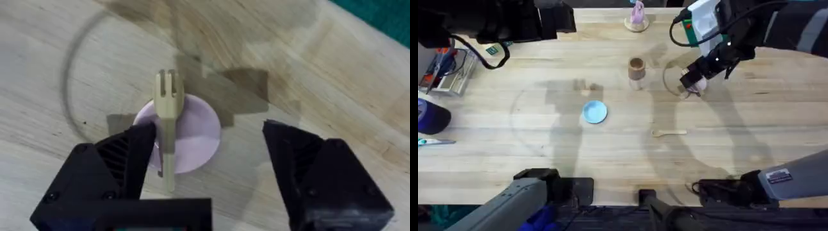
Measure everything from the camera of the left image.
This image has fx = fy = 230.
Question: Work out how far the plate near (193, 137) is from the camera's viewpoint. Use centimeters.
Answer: 22.0 cm

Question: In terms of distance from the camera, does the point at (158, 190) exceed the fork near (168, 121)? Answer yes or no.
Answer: yes

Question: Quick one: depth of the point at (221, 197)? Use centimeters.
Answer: 25.8 cm

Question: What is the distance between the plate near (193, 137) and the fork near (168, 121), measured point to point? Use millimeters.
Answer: 33 mm

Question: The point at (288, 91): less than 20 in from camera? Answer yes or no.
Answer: yes

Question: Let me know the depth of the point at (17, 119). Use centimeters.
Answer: 19.2 cm

